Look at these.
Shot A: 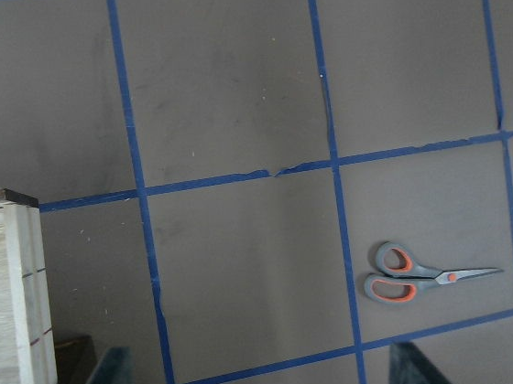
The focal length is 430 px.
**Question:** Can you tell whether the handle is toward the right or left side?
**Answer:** Right.

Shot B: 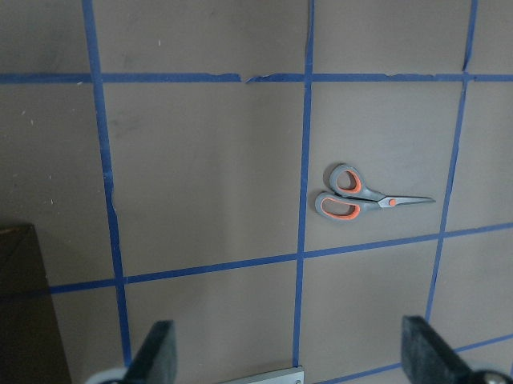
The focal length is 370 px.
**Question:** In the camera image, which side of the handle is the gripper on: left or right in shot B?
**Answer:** Left.

